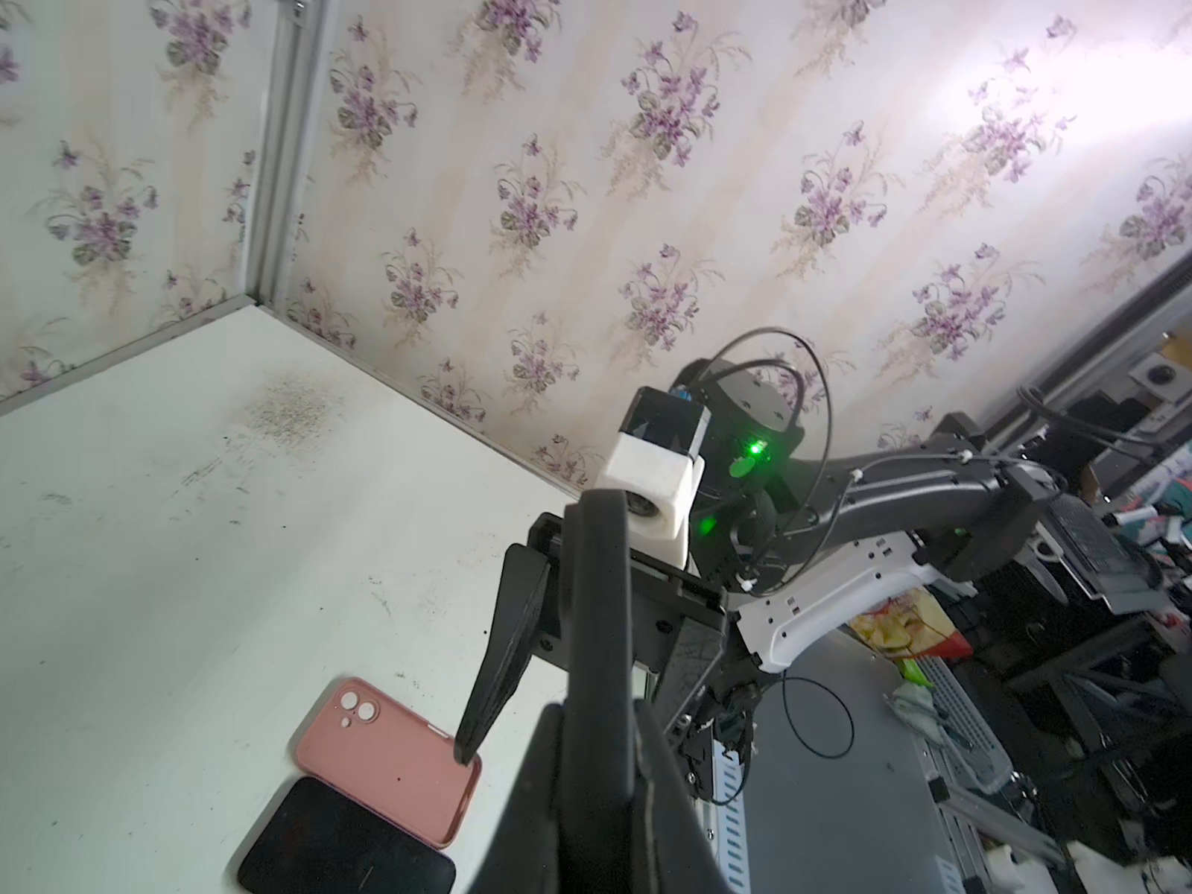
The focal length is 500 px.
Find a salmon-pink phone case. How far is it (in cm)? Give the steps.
Location: (387, 758)
Edge pixels: (316, 714), (467, 806)
Size in the image = sqrt((467 - 316)^2 + (806 - 714)^2) = 177 px
Actual size: about 15.2 cm
Depth = focal length * actual size / size in the image = 500 * 15.2 / 177 = 42.9 cm
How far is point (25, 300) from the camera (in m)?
0.484
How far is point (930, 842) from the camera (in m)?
0.702
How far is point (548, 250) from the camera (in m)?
0.713
